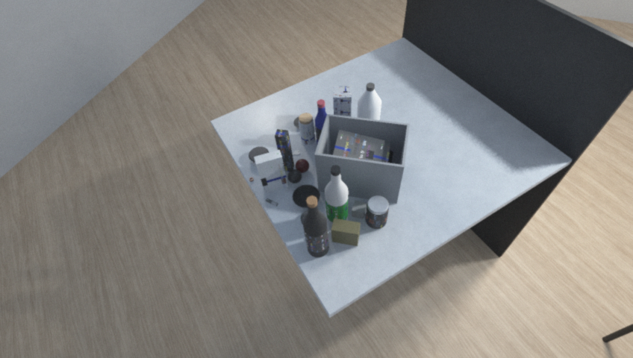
### What's the camera's distance to point (x=276, y=205)?
(1) 7ft
(2) 11ft
(3) 5ft
(4) 18ft
3

### Which of the cube at (x=359, y=209) and the bottle at (x=315, y=229) is at the greater distance from the camera?
(1) the cube
(2) the bottle
1

### The book at (x=361, y=147) is how far from the camera?
(1) 6ft
(2) 9ft
(3) 13ft
(4) 4ft
4

### Out of point (x=322, y=141) and point (x=255, y=148), which is closer in?
(1) point (x=255, y=148)
(2) point (x=322, y=141)
2

### Tell which is farther away: point (x=304, y=169) or point (x=561, y=215).
(1) point (x=561, y=215)
(2) point (x=304, y=169)
1

### Need depth of point (x=45, y=334) from the camera.
(1) 7ft
(2) 12ft
(3) 4ft
(4) 21ft
1

